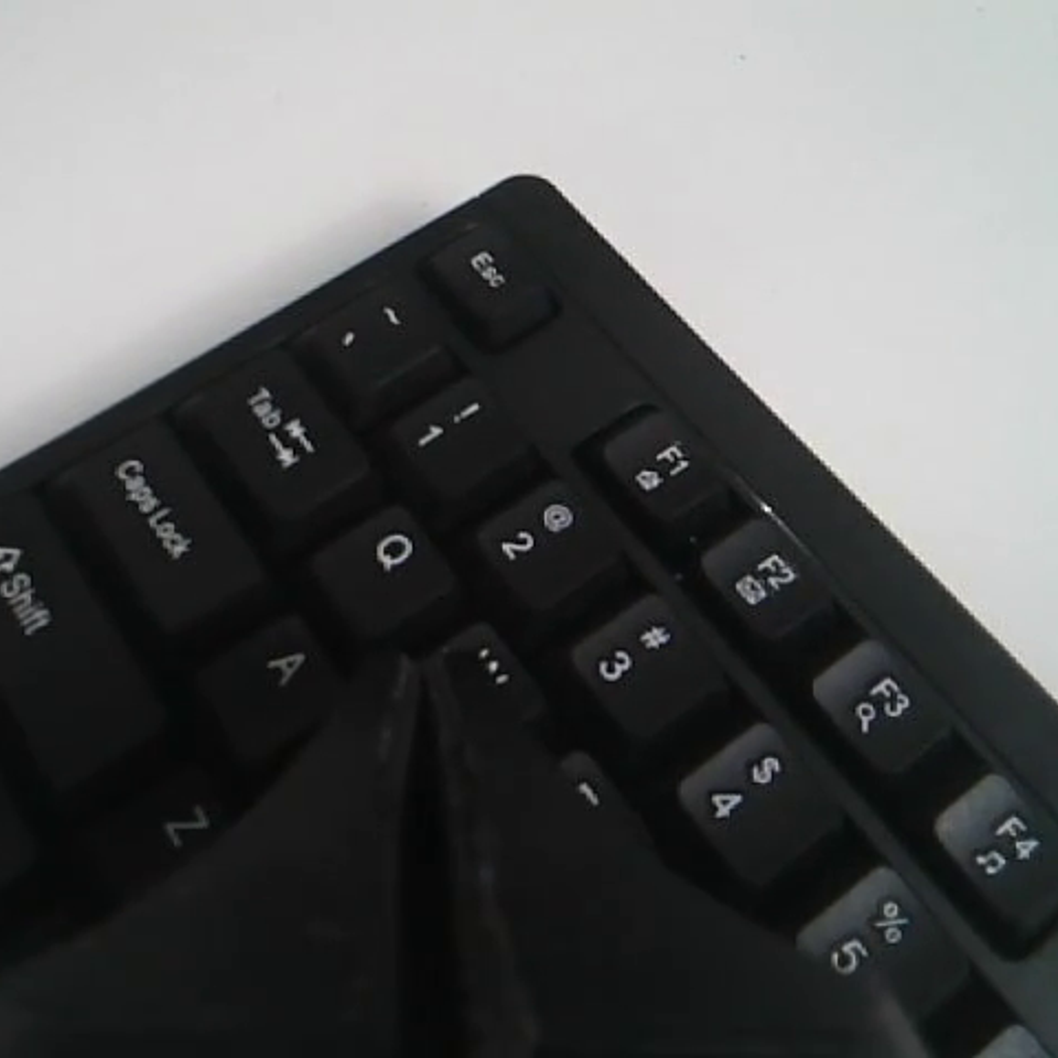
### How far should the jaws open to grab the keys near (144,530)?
1.4 centimeters.

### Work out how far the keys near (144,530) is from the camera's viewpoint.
13.7 centimeters.

